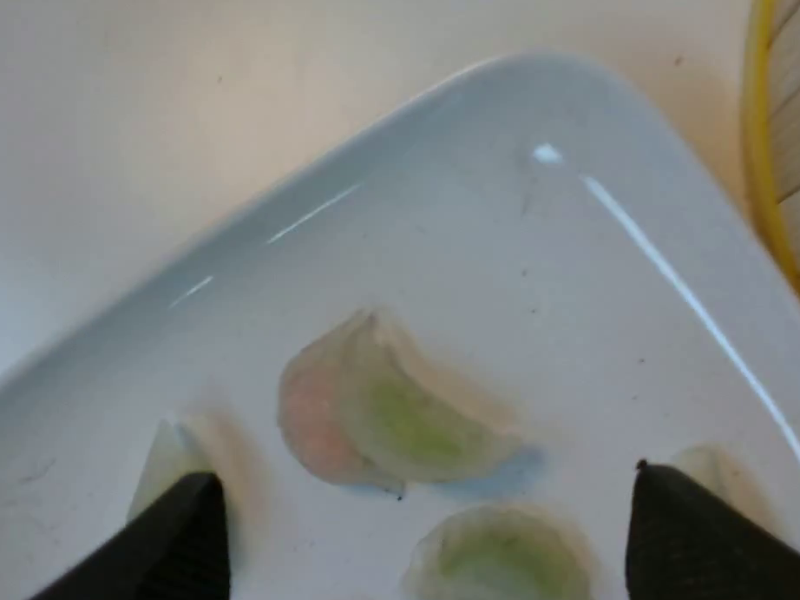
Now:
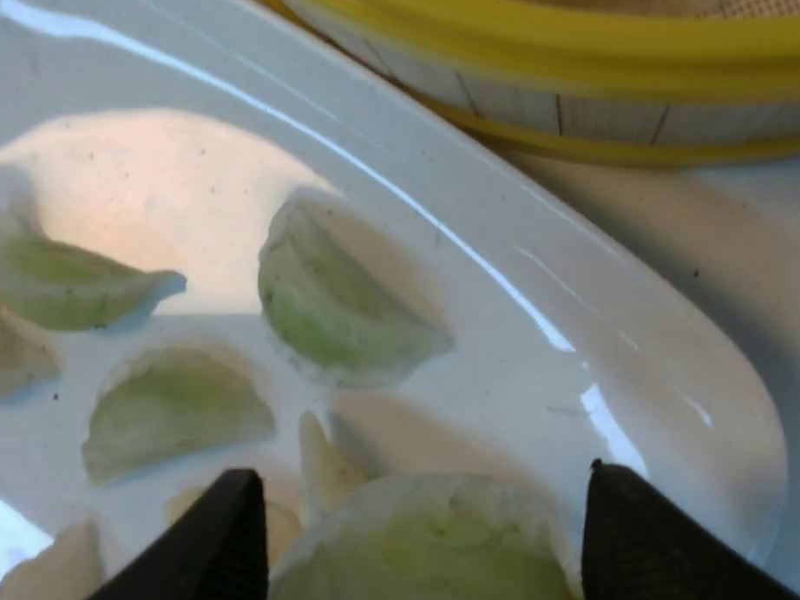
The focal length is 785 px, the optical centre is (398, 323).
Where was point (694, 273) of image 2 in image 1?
out of view
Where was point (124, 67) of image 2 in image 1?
[604, 259]
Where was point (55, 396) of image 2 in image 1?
[399, 503]
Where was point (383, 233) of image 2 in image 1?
[776, 514]
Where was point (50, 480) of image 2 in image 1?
[361, 573]
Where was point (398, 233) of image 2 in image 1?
[790, 521]
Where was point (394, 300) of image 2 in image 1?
hidden
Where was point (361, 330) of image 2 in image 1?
hidden
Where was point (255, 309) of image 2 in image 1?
[623, 521]
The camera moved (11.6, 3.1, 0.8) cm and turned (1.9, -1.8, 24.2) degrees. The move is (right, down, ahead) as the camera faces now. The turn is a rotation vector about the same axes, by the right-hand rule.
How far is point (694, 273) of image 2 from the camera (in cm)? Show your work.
In image 1: out of view, so can't triangulate
Depth by eye ≈ 17.7 cm
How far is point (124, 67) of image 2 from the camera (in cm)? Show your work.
In image 1: (604, 259)
Lens distortion: small
Without the rotation = (604, 259) rotated by (-1.9, 1.8, -24.2) degrees = (590, 200)
Parallax in x = 590 − 124 = 466 px
Pixels from centre = 590 − 398 = 192 px
Depth = (focal length × move right − pixels from centre × move ahead) / parallax = (785 × 11.6 − 192 × 0.8) / 466 = (9106 − 153.6) / 466 = 8952.4 / 466 = 19.2 cm
